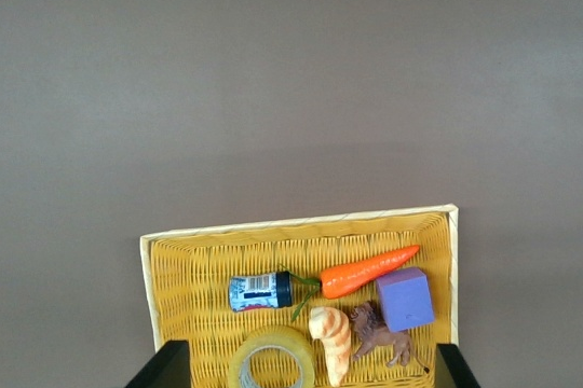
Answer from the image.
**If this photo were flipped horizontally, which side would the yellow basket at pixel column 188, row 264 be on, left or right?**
right

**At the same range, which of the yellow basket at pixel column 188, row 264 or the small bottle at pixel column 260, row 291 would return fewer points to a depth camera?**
the small bottle

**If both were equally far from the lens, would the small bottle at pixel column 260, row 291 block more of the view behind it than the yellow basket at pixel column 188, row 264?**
no

